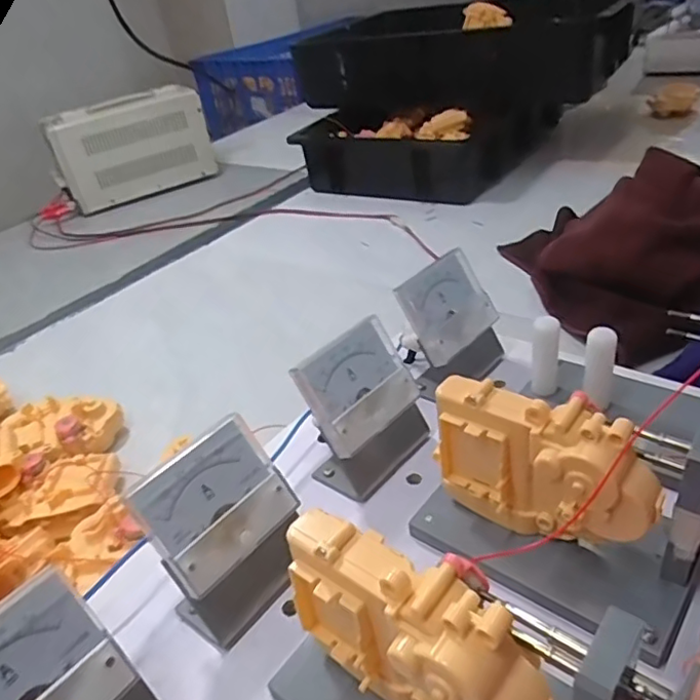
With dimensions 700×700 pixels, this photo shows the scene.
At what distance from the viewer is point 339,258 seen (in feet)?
2.485

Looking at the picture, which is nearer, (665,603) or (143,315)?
(665,603)

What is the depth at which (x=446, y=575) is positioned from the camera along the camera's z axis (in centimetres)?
19.2

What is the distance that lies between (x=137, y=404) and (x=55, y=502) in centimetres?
16.3

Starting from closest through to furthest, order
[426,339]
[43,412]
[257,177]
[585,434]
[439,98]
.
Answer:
[585,434] → [426,339] → [43,412] → [439,98] → [257,177]

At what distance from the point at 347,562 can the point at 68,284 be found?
29.37 inches

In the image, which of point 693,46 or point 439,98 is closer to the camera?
point 439,98

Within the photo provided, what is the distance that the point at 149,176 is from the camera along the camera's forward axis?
107.6cm

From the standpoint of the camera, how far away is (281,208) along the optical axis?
0.922 metres

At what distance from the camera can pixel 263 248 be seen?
795mm

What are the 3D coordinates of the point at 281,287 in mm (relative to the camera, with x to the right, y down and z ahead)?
(-82, -74, 720)

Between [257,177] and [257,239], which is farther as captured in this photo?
[257,177]

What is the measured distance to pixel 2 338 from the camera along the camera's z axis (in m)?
0.709

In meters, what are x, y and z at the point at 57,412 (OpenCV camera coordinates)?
(-0.252, 0.054, 0.521)

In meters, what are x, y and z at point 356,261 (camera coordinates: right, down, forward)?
(0.008, -0.110, 0.746)

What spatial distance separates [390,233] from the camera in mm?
800

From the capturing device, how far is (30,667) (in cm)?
21.8

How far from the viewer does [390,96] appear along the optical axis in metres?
0.970

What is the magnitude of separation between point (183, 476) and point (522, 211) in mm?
664

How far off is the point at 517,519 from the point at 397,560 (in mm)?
103

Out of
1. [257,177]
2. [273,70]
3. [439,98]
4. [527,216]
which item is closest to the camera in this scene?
[527,216]

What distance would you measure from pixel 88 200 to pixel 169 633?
925 millimetres

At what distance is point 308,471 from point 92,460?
0.678ft
